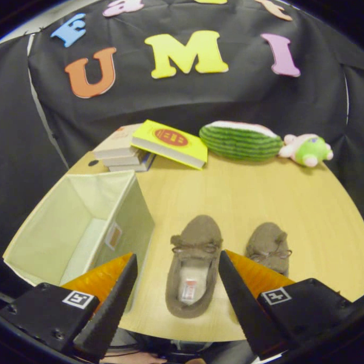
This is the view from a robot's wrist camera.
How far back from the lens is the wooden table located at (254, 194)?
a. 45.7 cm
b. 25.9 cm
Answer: a. 45.7 cm
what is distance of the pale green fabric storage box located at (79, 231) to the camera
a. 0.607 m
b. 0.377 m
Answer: b. 0.377 m
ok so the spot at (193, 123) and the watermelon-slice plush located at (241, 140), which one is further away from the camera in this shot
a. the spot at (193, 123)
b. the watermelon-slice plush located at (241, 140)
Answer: a. the spot at (193, 123)
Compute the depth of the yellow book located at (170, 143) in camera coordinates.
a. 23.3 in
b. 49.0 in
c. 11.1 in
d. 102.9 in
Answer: a. 23.3 in
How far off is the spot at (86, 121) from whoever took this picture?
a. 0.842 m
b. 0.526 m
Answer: a. 0.842 m
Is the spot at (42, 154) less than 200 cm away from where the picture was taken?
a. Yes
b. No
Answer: a. Yes
